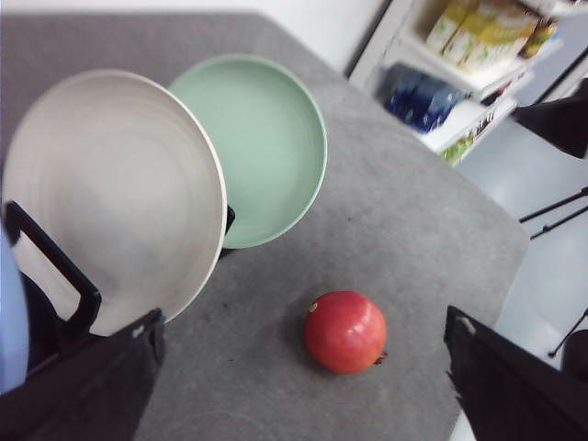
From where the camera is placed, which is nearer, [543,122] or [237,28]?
[543,122]

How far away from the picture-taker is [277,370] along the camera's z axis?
1.347 ft

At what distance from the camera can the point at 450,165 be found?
85.9 cm

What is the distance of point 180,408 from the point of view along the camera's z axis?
1.165 feet

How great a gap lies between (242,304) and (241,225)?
0.08 meters

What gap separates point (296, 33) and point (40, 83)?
78.7 cm

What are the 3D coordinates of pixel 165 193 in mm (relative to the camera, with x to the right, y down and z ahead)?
(-116, -22, 346)

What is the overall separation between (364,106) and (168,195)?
24.42 inches

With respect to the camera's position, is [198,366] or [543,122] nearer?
[543,122]

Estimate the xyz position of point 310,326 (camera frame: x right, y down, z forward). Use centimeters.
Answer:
(0.5, 10.6, 41.4)

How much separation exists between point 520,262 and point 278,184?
0.50 metres

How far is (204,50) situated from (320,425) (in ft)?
2.13

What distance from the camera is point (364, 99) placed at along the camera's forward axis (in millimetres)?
898

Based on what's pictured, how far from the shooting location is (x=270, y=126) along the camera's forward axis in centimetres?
45.9

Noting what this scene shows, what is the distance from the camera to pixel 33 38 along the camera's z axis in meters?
0.57

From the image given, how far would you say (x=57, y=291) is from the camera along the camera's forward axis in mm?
358

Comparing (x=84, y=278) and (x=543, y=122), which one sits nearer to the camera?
(x=84, y=278)

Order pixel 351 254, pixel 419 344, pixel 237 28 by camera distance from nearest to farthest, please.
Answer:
pixel 419 344 < pixel 351 254 < pixel 237 28

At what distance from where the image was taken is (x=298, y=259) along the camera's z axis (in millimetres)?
517

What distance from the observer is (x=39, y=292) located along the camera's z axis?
0.35 meters

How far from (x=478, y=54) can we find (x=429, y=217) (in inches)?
36.28

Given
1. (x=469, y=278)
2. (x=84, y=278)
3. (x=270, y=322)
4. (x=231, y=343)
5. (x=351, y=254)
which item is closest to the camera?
(x=84, y=278)

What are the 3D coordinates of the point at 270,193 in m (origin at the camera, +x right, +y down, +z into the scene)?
(-0.039, -0.029, 0.455)
